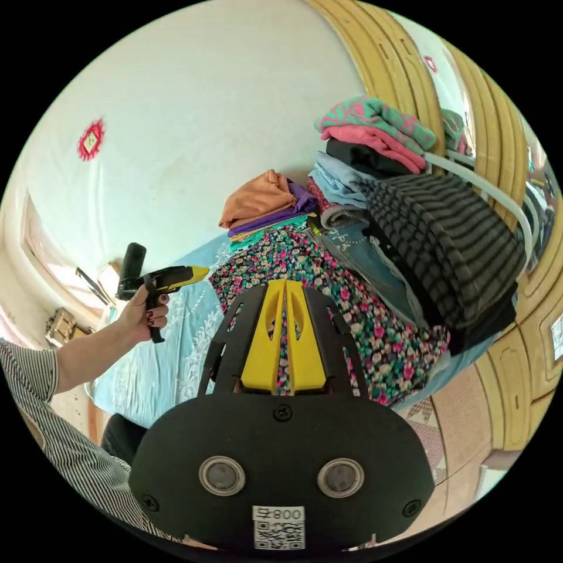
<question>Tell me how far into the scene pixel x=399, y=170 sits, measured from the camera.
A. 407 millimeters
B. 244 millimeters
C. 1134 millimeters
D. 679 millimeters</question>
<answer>B</answer>
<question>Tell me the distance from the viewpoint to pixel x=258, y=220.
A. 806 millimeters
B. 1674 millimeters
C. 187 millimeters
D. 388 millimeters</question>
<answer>D</answer>
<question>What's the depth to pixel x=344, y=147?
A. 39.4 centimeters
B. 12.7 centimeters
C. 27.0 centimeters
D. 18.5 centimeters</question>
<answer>C</answer>
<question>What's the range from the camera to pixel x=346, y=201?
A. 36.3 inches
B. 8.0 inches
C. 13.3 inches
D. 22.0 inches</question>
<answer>C</answer>
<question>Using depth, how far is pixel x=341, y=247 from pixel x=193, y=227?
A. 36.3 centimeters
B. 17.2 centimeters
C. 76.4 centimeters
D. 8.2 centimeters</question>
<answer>C</answer>
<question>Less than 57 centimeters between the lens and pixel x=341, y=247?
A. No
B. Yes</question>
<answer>B</answer>
